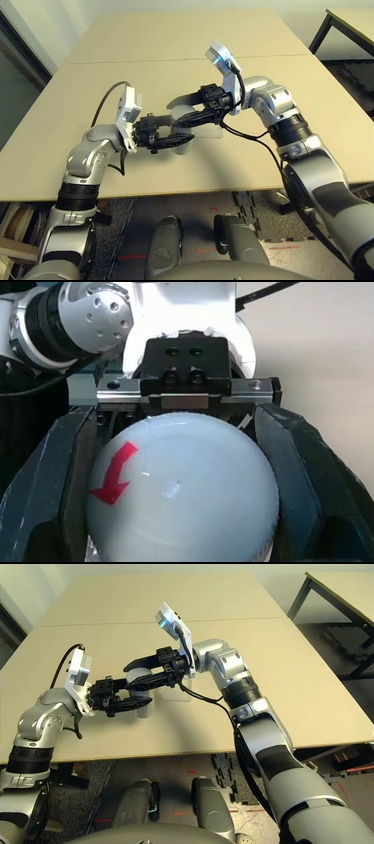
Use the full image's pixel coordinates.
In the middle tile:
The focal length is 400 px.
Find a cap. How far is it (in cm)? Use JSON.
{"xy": [182, 492], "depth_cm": 10.0}
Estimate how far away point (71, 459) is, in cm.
9.6
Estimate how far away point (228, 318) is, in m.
0.211
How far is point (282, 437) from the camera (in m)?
0.106
